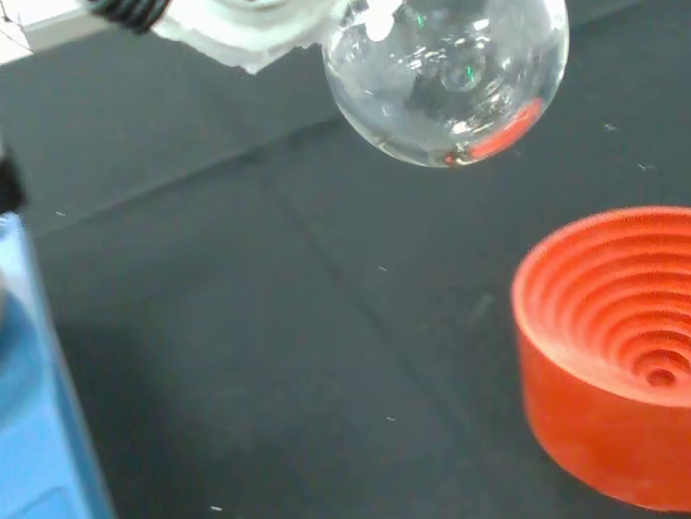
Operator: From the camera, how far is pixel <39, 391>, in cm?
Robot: 26.6 cm.
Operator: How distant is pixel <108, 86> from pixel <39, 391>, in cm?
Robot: 40.9 cm.
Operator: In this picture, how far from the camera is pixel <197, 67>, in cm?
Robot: 61.4 cm.
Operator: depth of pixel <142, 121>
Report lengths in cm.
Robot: 55.4 cm.
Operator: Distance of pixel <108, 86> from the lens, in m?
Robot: 0.621 m.
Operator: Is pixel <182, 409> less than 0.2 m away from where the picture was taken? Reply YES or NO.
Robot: NO.
